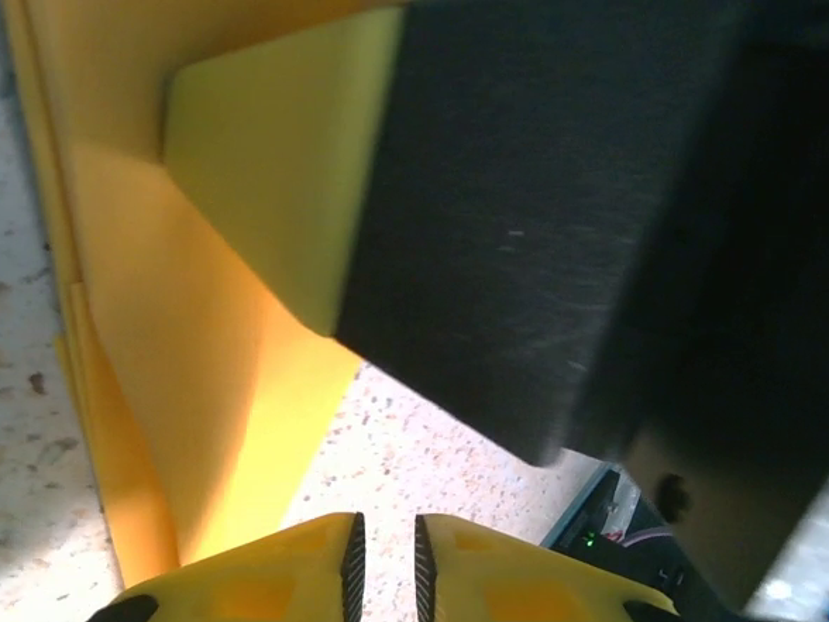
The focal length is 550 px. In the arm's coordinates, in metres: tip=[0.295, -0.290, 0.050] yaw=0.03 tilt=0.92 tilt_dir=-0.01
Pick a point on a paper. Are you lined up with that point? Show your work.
Paper: at (200, 382)
Spot straight below the gripper: (242, 448)
Gap right in the picture ≈ -0.006 m
Gap up in the picture ≈ 0.019 m
Picture right, in the arm's axes = (cos(yaw), sin(yaw)) = (cos(0.03), sin(0.03)) = (1.000, 0.030)
Picture up, in the arm's axes = (-sin(yaw), cos(yaw)) = (-0.030, 1.000)
Move = gap right * picture right + gap up * picture up = -0.006 * (1.000, 0.030) + 0.019 * (-0.030, 1.000) = (-0.007, 0.019) m
Goal = tip + move = (0.295, -0.290) + (-0.007, 0.019) = (0.288, -0.271) m
Length of the move = sqrt((-0.007)^2 + 0.019^2) = 0.02025 m
Lined up (within 0.02 m)? 0.02025 >= 0.02, so no
